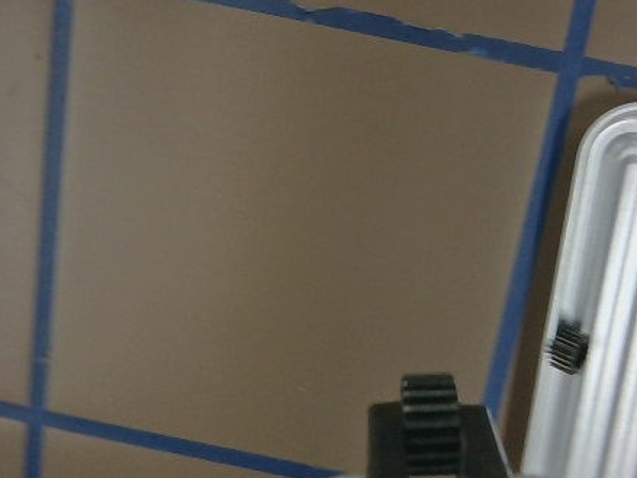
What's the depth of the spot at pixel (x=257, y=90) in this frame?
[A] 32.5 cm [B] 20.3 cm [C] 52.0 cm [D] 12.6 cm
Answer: [A]
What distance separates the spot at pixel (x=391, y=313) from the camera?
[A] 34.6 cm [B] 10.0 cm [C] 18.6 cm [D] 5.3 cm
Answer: [A]
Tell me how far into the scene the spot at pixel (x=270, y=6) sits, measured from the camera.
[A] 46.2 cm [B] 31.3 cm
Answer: [B]
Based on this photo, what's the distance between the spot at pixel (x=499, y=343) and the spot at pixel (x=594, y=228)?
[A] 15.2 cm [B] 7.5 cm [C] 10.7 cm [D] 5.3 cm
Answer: [B]
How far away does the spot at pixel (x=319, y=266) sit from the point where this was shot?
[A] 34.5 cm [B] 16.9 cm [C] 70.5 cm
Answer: [A]
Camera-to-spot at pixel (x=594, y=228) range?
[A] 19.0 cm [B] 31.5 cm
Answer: [B]
